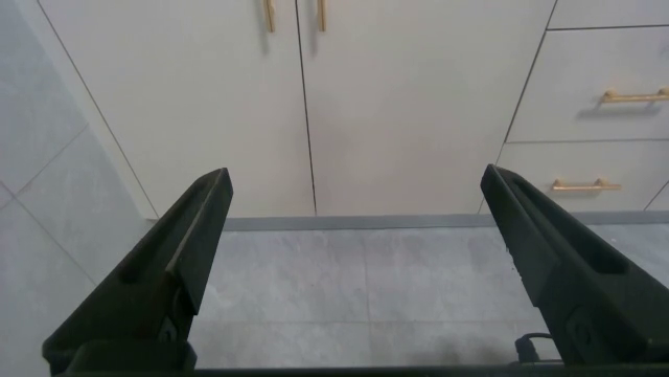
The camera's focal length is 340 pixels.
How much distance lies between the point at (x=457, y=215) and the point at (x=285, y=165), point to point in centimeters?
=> 51.9 cm
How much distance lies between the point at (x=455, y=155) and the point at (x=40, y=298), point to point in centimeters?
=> 83.8 cm
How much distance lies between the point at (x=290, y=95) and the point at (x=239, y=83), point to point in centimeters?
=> 9.7 cm
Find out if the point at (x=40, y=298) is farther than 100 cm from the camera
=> No
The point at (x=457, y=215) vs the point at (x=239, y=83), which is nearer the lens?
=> The point at (x=239, y=83)
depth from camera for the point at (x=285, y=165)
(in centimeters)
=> 78.1 cm
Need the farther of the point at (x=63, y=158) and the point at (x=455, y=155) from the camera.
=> The point at (x=455, y=155)
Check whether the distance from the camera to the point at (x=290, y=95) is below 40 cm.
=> No
